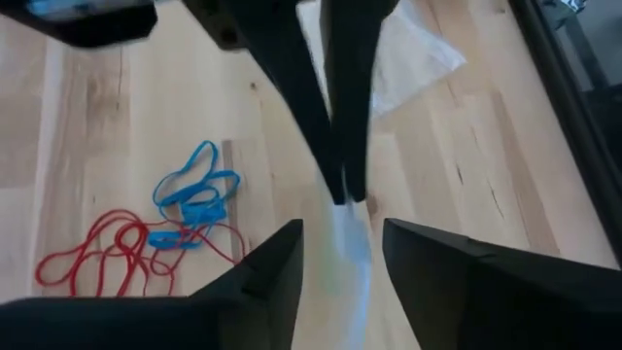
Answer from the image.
From where the picture was taken, the surface at x=107, y=174 is about 11.9 in away.
The estimated depth of the surface at x=41, y=116 from the camera is 12.4 in.
The surface at x=154, y=40 has a depth from the camera of 13.6 in.
The photo places the surface at x=553, y=194 at a depth of 12.3 in.
The estimated depth of the surface at x=237, y=84 from the camera is 13.2 in.
